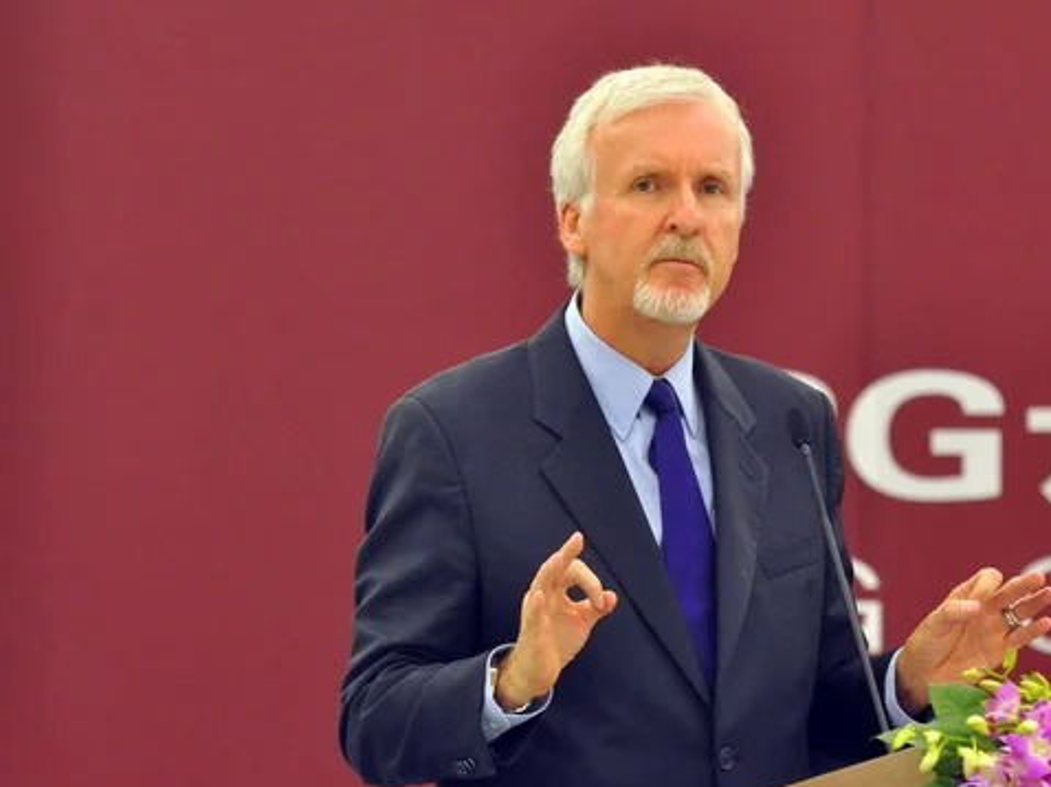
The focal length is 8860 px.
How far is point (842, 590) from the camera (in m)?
8.346
